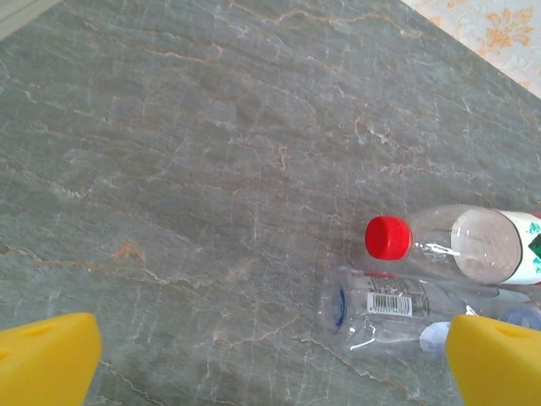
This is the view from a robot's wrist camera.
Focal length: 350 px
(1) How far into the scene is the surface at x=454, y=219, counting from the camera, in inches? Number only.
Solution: 10.1
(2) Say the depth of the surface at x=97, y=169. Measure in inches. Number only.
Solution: 9.6
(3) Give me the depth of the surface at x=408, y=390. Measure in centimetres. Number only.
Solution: 25.4
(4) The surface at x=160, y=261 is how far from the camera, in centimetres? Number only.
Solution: 23.4
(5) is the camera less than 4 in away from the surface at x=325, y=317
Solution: no
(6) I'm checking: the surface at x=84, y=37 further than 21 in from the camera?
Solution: no
